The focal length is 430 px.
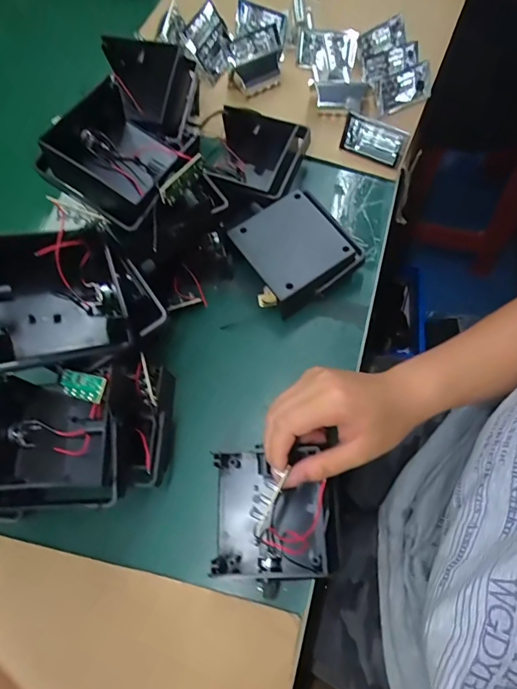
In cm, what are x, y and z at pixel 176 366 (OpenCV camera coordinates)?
(-7.2, 1.9, 38.4)

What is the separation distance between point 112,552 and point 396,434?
234 mm

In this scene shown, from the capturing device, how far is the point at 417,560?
407 mm

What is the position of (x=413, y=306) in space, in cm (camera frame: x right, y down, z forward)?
(42.5, -10.3, 115.8)

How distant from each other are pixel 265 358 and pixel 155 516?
0.158 m

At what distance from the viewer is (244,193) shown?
400mm

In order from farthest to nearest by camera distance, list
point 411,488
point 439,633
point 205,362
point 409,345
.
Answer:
point 409,345, point 411,488, point 205,362, point 439,633

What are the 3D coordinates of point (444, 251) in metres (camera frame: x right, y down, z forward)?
(0.470, -0.236, 1.066)

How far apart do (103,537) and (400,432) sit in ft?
0.796

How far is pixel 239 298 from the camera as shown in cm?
40.1

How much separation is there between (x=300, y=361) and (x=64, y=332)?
191 mm

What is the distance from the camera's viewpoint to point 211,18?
0.519m

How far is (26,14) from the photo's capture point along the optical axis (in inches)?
28.69

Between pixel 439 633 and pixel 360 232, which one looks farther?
pixel 360 232

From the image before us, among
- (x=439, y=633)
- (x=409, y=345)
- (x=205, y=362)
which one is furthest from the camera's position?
(x=409, y=345)

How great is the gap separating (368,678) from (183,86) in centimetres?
61.8

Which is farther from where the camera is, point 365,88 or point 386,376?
point 365,88

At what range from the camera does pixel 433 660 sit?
0.240m

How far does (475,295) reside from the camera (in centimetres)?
110.5

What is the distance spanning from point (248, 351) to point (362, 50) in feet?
1.200

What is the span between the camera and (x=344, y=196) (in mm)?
430

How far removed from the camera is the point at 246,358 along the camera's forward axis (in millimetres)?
383

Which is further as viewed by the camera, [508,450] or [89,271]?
[89,271]
